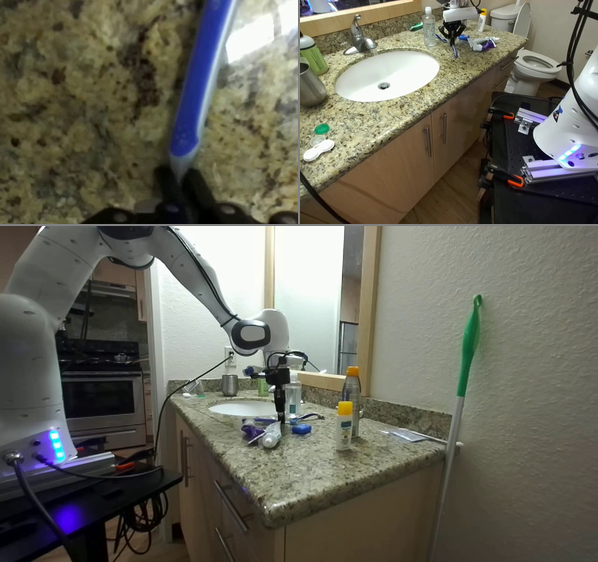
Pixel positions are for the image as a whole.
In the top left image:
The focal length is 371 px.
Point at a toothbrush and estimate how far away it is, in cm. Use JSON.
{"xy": [207, 68], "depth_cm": 14.2}
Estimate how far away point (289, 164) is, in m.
0.17
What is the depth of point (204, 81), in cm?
14.4
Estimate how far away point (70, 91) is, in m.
0.16
